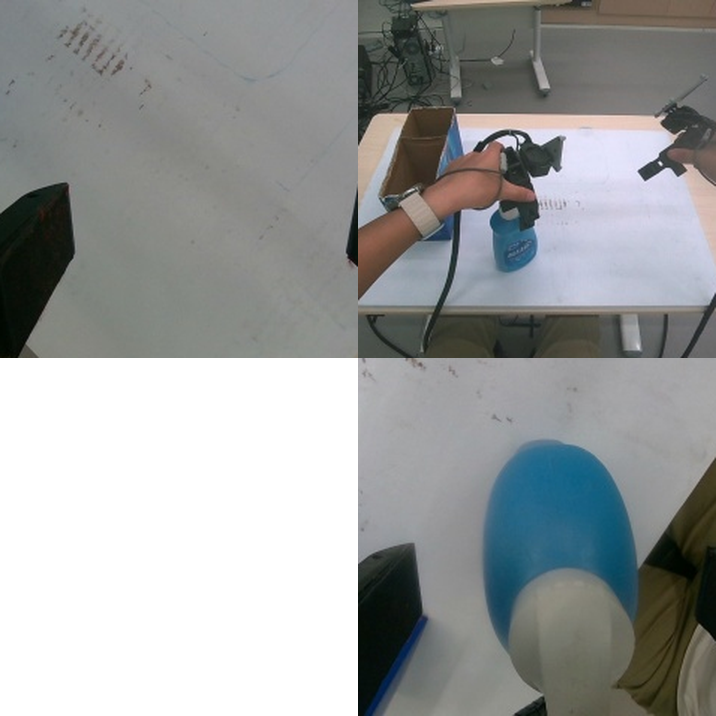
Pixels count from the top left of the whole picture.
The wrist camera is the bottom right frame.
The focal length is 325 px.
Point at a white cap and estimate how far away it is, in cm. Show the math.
Position in the image: (573, 649)
Endpoints: (512, 661), (633, 636)
Apparent size = √((633 - 512)² + (661 - 636)²) = 124 px
Actual size ≈ 3.1 cm
Depth = focal length × actual size / apparent size = 325 × 3.1 / 124 = 8.1 cm
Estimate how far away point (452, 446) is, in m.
0.25
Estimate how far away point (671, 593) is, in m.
0.42
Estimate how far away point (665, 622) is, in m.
0.40
